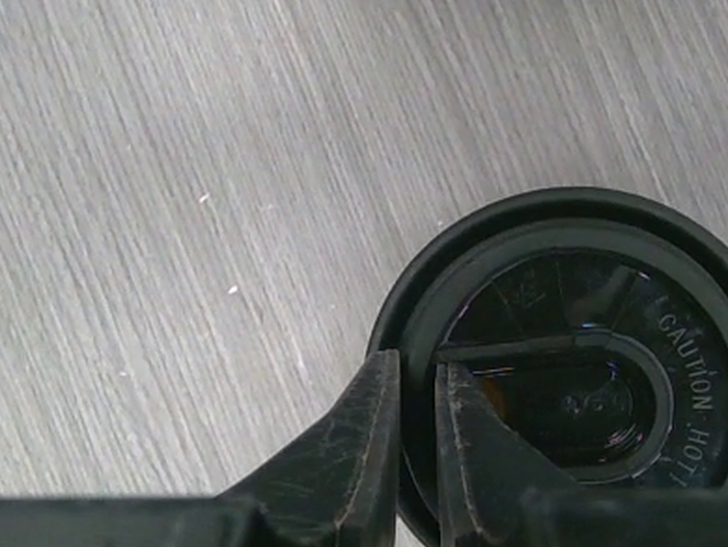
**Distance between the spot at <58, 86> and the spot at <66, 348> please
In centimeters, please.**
9.5 cm.

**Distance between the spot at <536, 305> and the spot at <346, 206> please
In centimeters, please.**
13.2 cm.

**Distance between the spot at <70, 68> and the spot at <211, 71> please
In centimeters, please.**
5.1 cm.

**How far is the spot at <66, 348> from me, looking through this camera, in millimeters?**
272 mm.

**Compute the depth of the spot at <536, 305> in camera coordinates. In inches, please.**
5.8 in.

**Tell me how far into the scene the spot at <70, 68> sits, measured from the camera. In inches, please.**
10.8 in.

